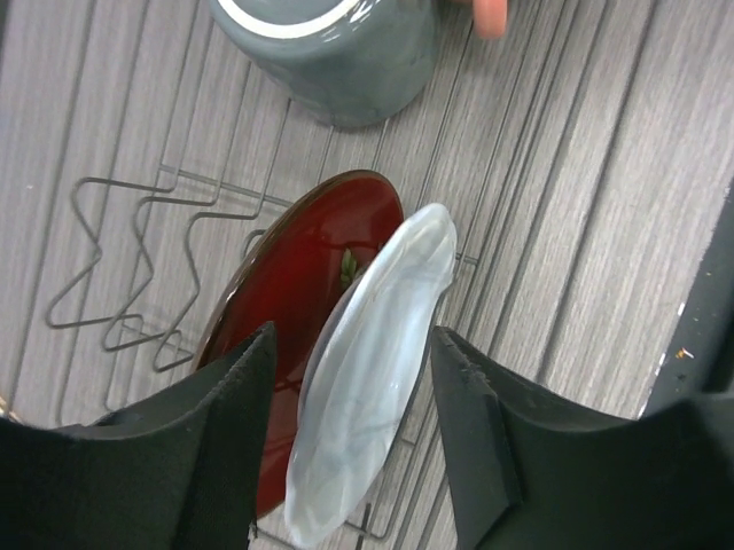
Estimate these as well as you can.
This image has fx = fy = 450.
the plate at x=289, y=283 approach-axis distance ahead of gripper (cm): 1.8
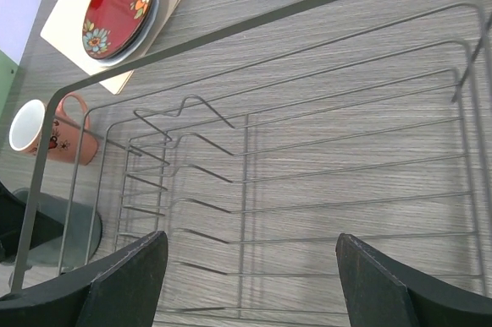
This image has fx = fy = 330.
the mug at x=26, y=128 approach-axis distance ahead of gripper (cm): 25.7
